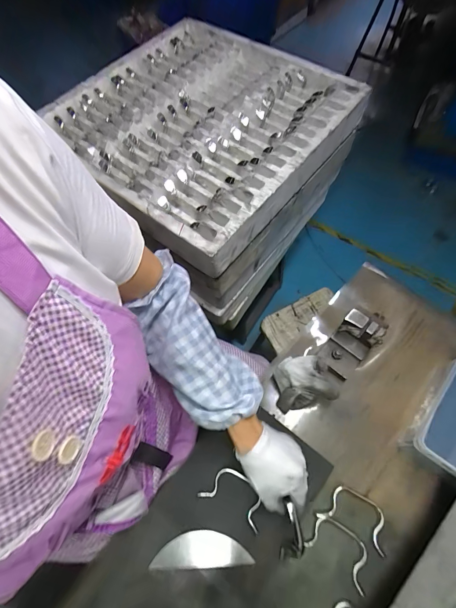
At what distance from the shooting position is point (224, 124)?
62.5 cm

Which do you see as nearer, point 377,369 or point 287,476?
point 287,476

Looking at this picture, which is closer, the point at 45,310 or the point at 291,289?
the point at 45,310

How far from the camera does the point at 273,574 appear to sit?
415 mm

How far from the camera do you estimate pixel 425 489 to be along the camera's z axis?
1.488 feet

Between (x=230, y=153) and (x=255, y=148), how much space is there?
5.2cm

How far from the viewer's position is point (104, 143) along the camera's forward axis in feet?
2.034

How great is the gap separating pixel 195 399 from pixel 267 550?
23.5 cm

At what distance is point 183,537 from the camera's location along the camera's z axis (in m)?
0.439

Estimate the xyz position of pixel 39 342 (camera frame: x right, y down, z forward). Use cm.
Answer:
(-13.1, 2.7, 21.4)

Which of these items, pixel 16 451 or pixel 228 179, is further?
pixel 228 179

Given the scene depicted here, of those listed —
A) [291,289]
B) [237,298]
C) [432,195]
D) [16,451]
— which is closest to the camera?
[16,451]

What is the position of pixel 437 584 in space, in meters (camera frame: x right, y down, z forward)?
(0.205, 0.274, 0.301)

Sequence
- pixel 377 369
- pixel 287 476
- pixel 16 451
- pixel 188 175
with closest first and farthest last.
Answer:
pixel 16 451 < pixel 287 476 < pixel 377 369 < pixel 188 175

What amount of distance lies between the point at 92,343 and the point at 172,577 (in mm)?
385

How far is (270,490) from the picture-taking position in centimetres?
38.5

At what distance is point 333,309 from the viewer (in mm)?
572

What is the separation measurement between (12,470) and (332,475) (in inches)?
16.91

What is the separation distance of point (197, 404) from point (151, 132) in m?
0.560

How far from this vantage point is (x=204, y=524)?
0.438m

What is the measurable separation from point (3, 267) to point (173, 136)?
56.4 centimetres

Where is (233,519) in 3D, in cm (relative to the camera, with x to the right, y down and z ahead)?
(0.7, 30.4, 43.4)

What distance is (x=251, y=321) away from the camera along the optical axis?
1.501m
